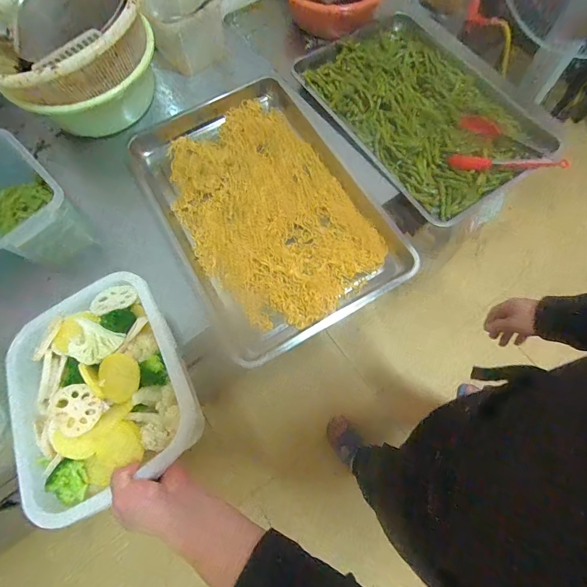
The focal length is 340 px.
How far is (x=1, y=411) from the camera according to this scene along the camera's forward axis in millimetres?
467

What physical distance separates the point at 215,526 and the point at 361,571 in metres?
0.969

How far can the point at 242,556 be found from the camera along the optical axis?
382 millimetres

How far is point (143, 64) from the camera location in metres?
0.698

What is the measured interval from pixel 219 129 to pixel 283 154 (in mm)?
164

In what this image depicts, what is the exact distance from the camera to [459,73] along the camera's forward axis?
2.815 ft

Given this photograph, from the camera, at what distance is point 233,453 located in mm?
1273

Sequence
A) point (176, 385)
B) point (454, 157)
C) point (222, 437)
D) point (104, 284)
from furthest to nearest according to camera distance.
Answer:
point (222, 437) > point (454, 157) > point (104, 284) > point (176, 385)

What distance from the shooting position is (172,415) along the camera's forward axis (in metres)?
0.462

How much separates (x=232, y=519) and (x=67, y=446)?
0.231 m

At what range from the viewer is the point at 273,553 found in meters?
0.382

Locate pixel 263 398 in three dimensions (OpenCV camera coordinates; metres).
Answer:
(-0.123, 0.427, 1.389)

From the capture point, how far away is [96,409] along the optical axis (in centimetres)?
46.3

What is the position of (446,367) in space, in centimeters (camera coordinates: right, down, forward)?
(61.6, 29.5, 137.7)

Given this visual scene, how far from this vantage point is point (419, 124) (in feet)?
2.660

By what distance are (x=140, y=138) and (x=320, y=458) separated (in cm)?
120.6

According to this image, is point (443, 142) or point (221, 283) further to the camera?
point (443, 142)

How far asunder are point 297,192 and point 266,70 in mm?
413

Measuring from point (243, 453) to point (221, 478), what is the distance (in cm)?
11.7

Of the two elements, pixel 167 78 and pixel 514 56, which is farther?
pixel 514 56

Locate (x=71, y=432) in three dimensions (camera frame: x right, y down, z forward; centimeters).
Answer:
(-28.2, 17.7, 43.6)

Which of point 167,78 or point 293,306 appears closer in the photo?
point 293,306

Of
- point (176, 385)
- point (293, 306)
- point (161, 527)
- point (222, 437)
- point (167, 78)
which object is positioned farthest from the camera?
point (222, 437)
